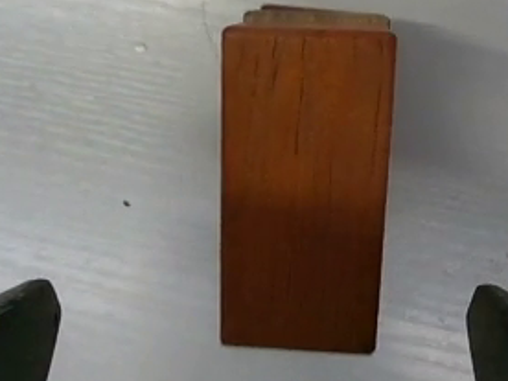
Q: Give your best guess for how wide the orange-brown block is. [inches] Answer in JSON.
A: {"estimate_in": 1.1}
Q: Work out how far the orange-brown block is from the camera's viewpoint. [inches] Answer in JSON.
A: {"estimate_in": 4.8}
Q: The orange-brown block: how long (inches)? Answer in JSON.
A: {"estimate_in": 2.4}
